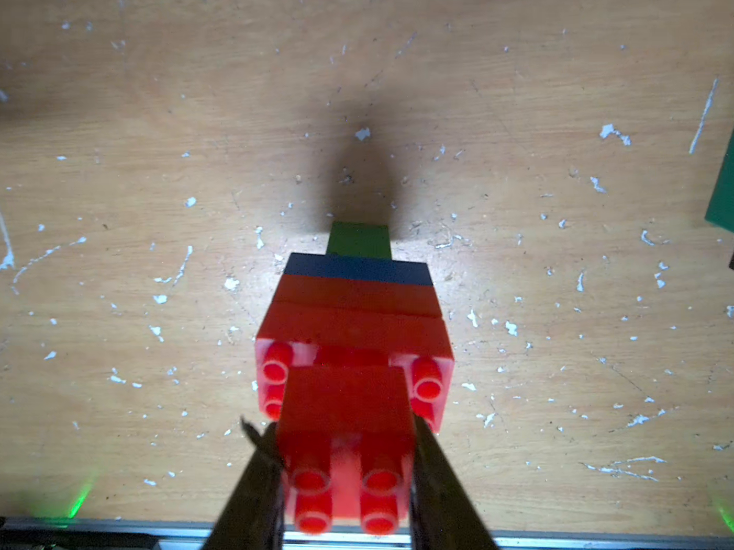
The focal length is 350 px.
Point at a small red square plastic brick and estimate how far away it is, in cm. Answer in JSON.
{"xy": [345, 430], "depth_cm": 7.6}
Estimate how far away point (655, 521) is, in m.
0.274
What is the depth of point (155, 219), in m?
0.205
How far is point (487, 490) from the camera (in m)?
0.274
